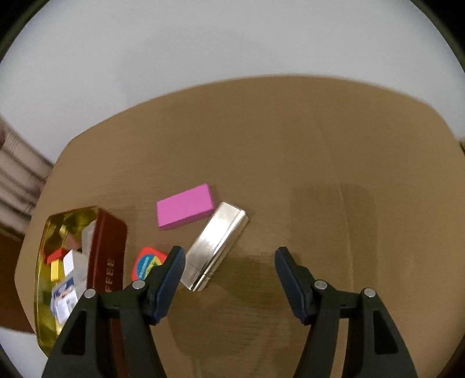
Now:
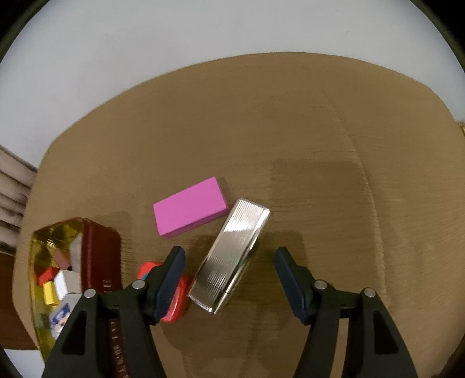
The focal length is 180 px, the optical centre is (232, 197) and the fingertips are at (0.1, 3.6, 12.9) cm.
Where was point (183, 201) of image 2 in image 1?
[180, 200]
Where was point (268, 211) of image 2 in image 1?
[244, 212]
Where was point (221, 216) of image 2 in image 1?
[208, 214]
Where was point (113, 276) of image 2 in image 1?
[117, 258]
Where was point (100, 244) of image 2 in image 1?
[108, 229]
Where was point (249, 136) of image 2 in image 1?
[241, 151]
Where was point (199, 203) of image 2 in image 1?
[192, 203]
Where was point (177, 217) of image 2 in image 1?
[174, 213]
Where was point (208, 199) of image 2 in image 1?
[199, 201]
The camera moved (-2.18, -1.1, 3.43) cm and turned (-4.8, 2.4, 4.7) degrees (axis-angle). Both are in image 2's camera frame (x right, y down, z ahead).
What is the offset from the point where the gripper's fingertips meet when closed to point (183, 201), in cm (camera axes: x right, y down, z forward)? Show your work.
Match in image 1: (180, 200)
Lens distortion: small
With the camera's turn undone = (180, 200) rotated by (4.8, -2.4, -4.7) degrees = (171, 189)
Disparity in x = 171 - 183 = -12 px
Pixels from centre = 171 - 232 = -61 px
Depth = (focal length * move right - pixels from centre * move ahead) / disparity = (180 * (-2.18) - (-61) * 3.43) / (-12) = (-392.4 - (-209.23)) / (-12) = -183.17 / (-12) = 15.3 cm
Right of the camera = (x - centre x) * depth / focal length = (183 - 232) * 15.3 / 180 = -4.2 cm
Down from the camera = (y - centre y) * depth / focal length = (201 - 197) * 15.3 / 180 = 0.3 cm
Offset = (right, down, depth) - fingertips = (-4.2, 0.3, 15.3) - (0.1, 3.6, 12.9) = (-4.3, -3.3, 2.4) cm
If I closed now, would that point be between the fingertips? no
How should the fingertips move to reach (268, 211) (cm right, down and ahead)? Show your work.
Match in image 1: (244, 212)
Lens distortion: small
With the camera's turn undone = (244, 212) rotated by (4.8, -2.4, -4.7) degrees = (237, 196)
Disparity in x = 237 - 268 = -31 px
Pixels from centre = 237 - 232 = 5 px
Depth = (focal length * move right - pixels from centre * move ahead) / disparity = (180 * (-2.18) - 5 * 3.43) / (-31) = (-392.4 - 17.15) / (-31) = -409.55 / (-31) = 13.2 cm
Right of the camera = (x - centre x) * depth / focal length = (268 - 232) * 13.2 / 180 = 2.6 cm
Down from the camera = (y - centre y) * depth / focal length = (211 - 197) * 13.2 / 180 = 1.0 cm
Offset = (right, down, depth) - fingertips = (2.6, 1.0, 13.2) - (0.1, 3.6, 12.9) = (2.5, -2.6, 0.3) cm
If I closed now, would that point be between the fingertips? no
